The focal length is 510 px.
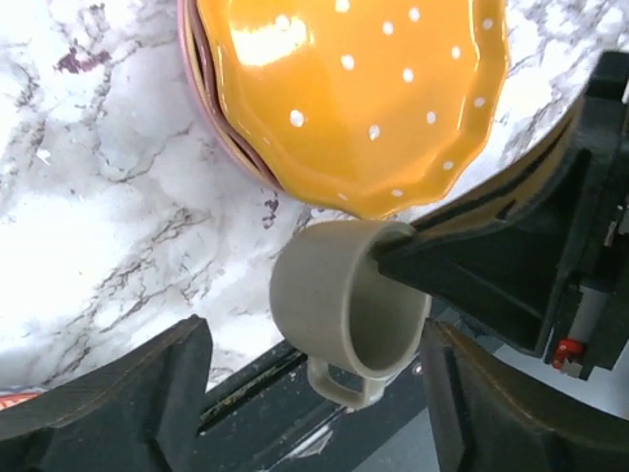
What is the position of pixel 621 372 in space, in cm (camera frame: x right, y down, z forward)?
(41.8, 18.5, 65.6)

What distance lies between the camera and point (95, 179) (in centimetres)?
27.7

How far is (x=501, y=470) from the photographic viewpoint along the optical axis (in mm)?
75

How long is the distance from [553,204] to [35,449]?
0.144m

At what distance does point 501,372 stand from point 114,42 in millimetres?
254

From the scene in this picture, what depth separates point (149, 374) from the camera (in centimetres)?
10.1

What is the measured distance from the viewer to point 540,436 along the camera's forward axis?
6.3cm

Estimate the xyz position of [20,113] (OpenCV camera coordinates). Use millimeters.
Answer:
(-142, -59, 254)

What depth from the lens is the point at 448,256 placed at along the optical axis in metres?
0.199

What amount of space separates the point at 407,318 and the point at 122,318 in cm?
16.9

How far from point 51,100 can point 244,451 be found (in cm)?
26.0

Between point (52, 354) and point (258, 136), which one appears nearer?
point (258, 136)

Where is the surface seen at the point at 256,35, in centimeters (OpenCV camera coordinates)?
(-2.9, -9.9, 25.8)

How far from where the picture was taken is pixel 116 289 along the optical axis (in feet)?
0.962

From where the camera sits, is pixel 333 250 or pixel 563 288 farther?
pixel 333 250

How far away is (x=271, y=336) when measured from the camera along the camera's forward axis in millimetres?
355

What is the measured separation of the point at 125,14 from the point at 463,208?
197mm

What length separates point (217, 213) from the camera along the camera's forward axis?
1.037ft

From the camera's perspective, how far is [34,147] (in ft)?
0.851

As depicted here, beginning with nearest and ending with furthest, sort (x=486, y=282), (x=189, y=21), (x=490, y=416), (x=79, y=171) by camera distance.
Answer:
1. (x=490, y=416)
2. (x=486, y=282)
3. (x=189, y=21)
4. (x=79, y=171)

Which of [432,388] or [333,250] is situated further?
[333,250]

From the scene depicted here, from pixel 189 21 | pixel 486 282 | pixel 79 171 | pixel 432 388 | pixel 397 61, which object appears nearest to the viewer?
pixel 432 388

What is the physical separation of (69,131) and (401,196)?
0.599 feet
